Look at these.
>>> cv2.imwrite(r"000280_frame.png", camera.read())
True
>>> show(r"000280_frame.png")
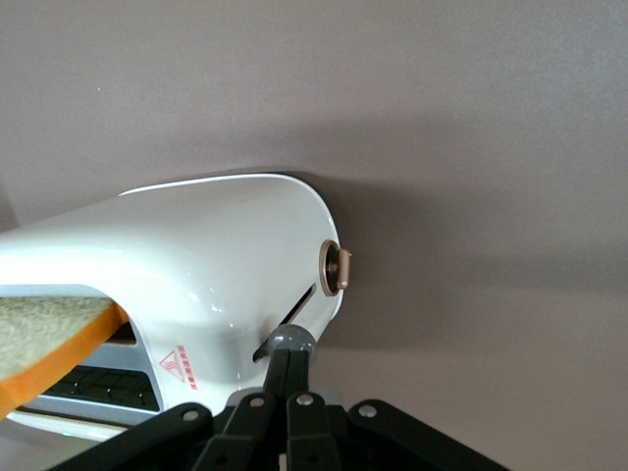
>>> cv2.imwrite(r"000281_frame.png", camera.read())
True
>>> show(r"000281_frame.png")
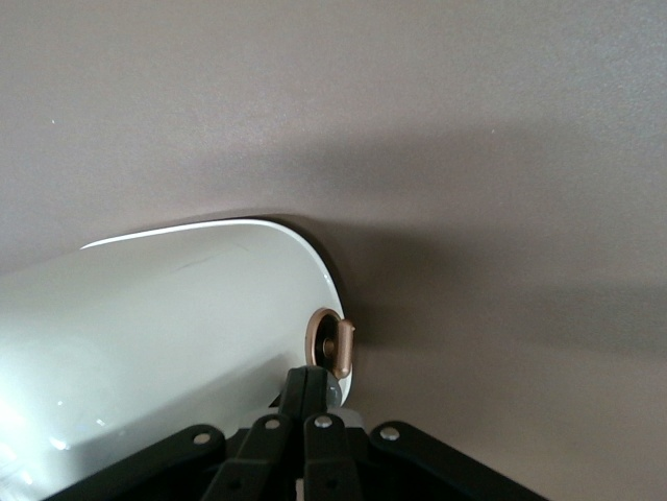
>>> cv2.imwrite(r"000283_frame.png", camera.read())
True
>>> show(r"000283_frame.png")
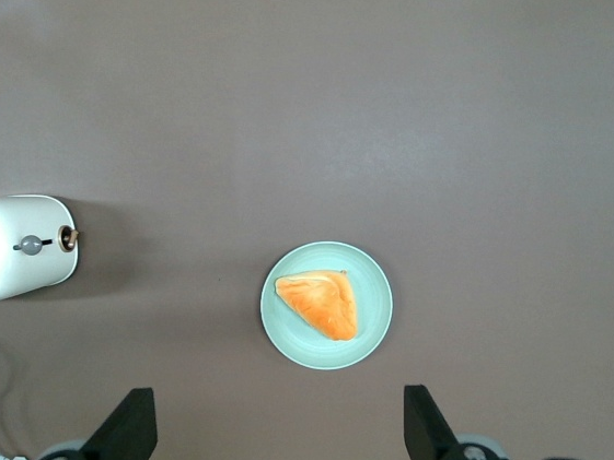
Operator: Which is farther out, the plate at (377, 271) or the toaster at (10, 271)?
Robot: the plate
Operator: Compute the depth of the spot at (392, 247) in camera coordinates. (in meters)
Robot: ~0.651 metres
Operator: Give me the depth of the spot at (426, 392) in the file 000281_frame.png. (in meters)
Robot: ~0.238 metres
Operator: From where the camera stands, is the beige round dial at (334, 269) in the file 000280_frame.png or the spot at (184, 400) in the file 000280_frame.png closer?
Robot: the spot at (184, 400) in the file 000280_frame.png
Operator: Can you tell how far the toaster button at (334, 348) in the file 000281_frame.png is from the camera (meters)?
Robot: ~0.202 metres
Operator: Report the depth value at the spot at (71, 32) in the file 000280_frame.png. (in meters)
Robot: ~0.324 metres
